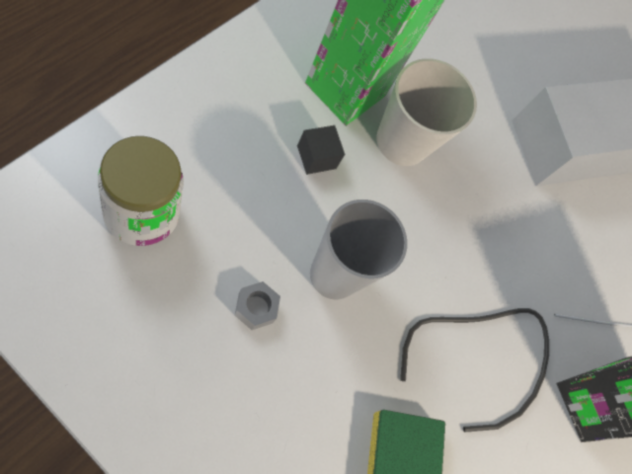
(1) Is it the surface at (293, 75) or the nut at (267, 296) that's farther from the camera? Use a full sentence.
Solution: Between the surface at (293, 75) and the nut at (267, 296), the greater distance from the camera belongs to the surface at (293, 75).
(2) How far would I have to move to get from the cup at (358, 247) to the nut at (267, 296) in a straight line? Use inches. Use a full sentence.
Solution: Going straight from the cup at (358, 247) to the nut at (267, 296) covers 4.1 inches.
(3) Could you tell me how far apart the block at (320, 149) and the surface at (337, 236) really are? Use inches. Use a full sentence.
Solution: The distance from the block at (320, 149) to the surface at (337, 236) is 3.9 inches.
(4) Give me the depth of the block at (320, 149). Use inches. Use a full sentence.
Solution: Along the camera's viewing axis, the block at (320, 149) is 27.3 inches out.
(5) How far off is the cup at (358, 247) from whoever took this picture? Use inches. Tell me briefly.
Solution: The cup at (358, 247) sits 26.3 inches from the camera.
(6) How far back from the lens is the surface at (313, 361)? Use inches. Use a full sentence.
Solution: The camera's distance to the surface at (313, 361) comes out to 25.6 inches.
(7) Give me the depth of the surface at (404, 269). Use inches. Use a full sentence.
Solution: By my estimate, the surface at (404, 269) is 27.9 inches from the camera.
